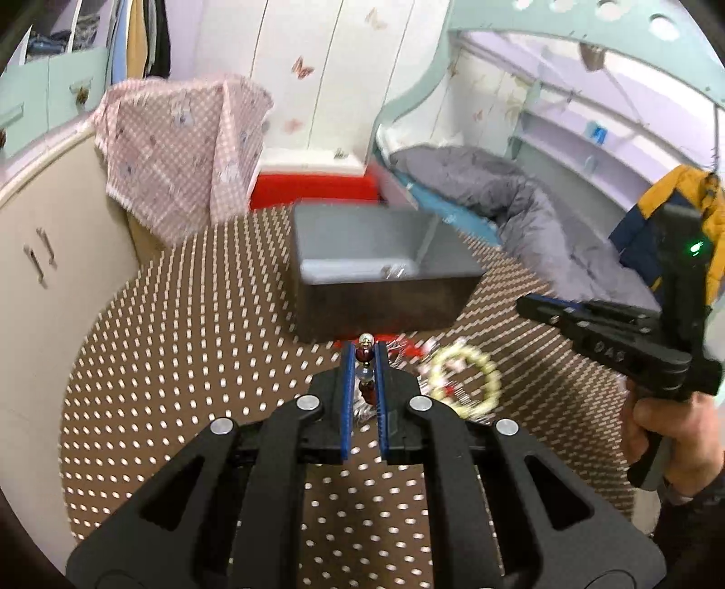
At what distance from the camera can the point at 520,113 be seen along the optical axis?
164.7 cm

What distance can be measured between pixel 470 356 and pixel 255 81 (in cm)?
159.9

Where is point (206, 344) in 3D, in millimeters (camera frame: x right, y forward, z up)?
(-119, 183, -48)

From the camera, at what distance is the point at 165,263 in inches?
8.92

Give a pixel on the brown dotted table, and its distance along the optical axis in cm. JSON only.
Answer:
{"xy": [181, 363], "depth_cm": 16.3}

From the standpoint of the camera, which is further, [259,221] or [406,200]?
[406,200]

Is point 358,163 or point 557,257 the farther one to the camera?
point 358,163

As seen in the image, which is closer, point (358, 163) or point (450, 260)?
point (450, 260)

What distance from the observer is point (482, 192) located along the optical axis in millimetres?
1123

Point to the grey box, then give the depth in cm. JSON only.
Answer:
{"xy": [385, 267], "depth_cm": 28.9}

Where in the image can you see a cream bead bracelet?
(467, 381)

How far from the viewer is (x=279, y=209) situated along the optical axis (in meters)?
0.336

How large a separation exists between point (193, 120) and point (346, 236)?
0.777 m

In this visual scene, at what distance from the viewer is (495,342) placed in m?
0.244

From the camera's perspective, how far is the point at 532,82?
1.442 m

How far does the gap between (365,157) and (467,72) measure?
93.3cm

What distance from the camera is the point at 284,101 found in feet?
4.187

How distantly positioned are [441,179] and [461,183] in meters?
0.102

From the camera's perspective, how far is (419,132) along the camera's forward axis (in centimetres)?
161.1

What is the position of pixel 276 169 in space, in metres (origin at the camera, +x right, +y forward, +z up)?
(-0.435, 1.260, 0.549)
